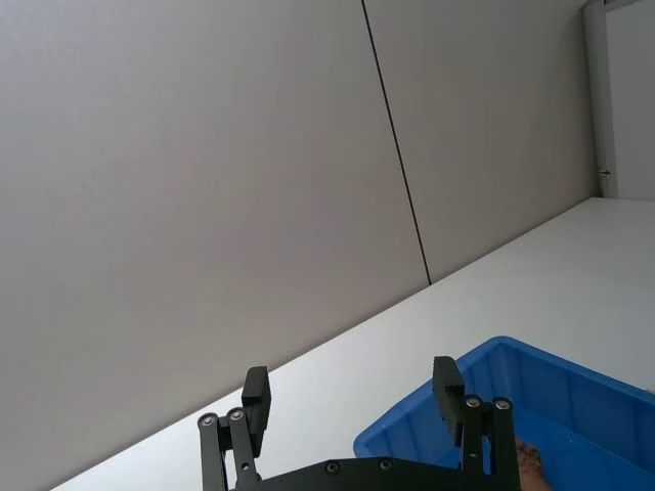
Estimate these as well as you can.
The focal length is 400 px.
> please estimate depth for the spot at pixel (513, 333)
I need it in centimeters.
48.3 centimetres
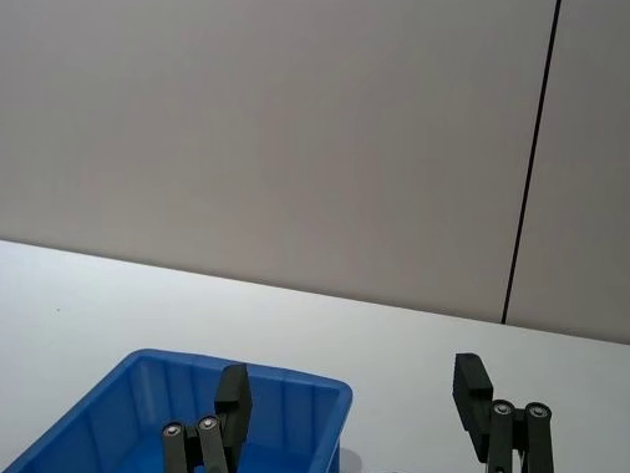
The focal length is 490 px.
> please estimate depth for the spot at pixel (472, 318)
I need it in centimeters.
57.7 centimetres
